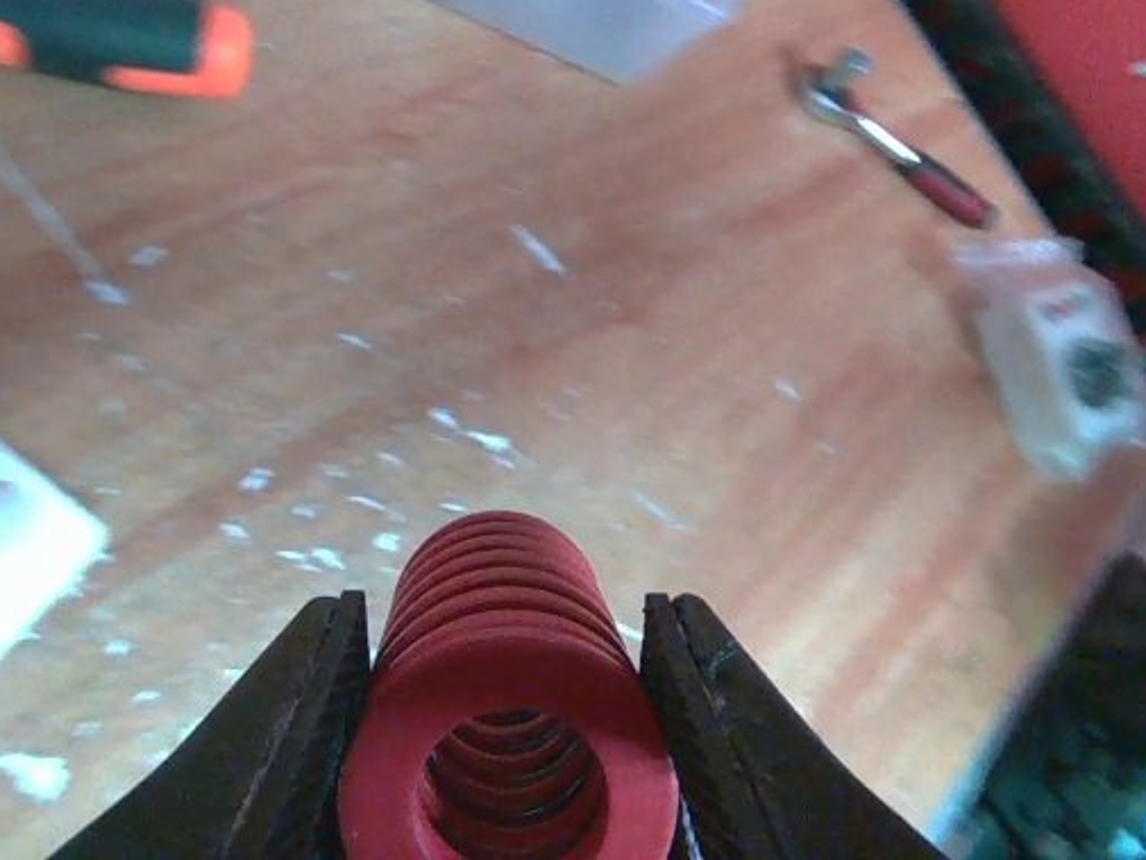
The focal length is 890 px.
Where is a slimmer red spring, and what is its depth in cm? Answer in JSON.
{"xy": [509, 740], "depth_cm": 9.6}
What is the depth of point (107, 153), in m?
0.308
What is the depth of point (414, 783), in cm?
8.0
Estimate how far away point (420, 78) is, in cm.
38.4
